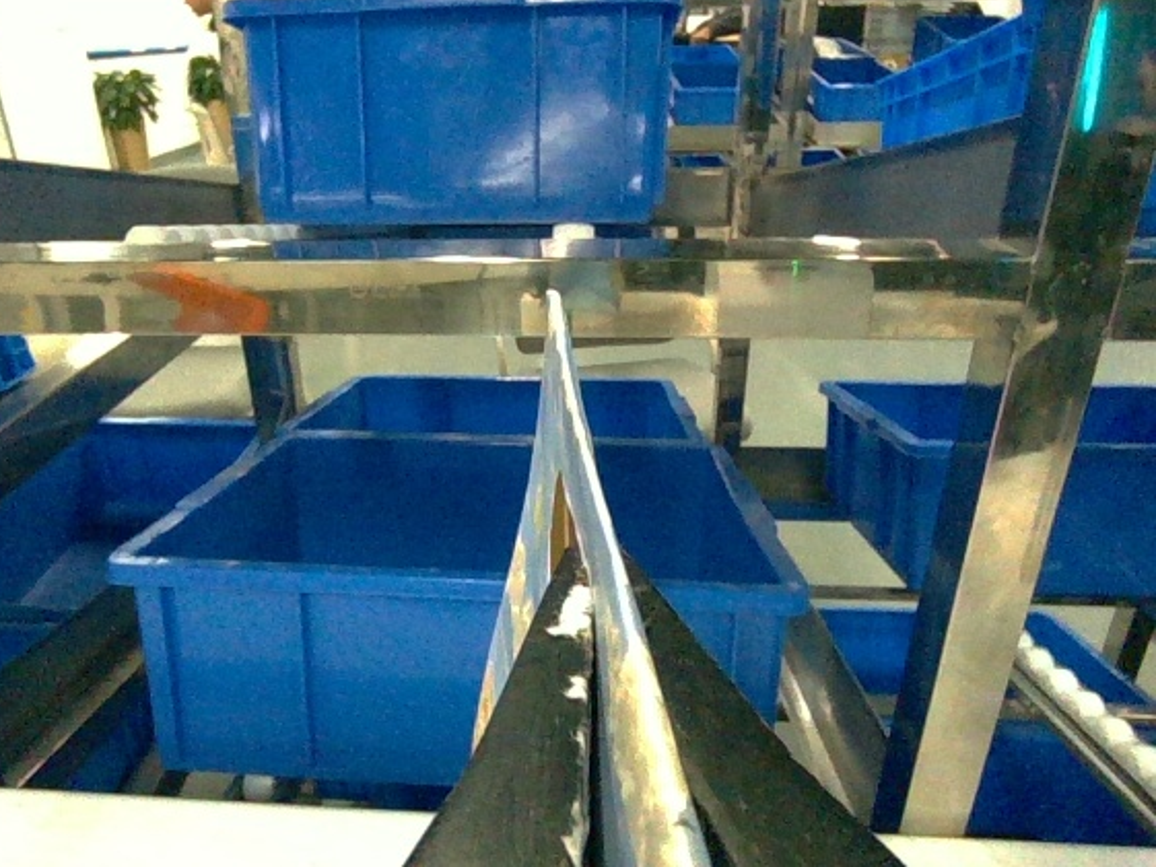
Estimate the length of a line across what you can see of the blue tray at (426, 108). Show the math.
True span ≈ 31.8 cm
Endpoints: (254, 113), (666, 103)
Apparent span = √((666 - 254)² + (113 - 103)²) = 412 px
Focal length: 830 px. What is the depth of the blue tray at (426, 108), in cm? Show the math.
Distance from the camera = focal length · true span / apparent span = 830 · 31.8 / 412 = 64.1 cm
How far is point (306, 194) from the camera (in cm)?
66.1
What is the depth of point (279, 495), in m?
0.840
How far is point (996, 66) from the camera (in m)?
0.698
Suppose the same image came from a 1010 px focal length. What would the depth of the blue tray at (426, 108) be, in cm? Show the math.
Distance from the camera = focal length · true span / apparent span = 1010 · 31.8 / 412 = 78.0 cm
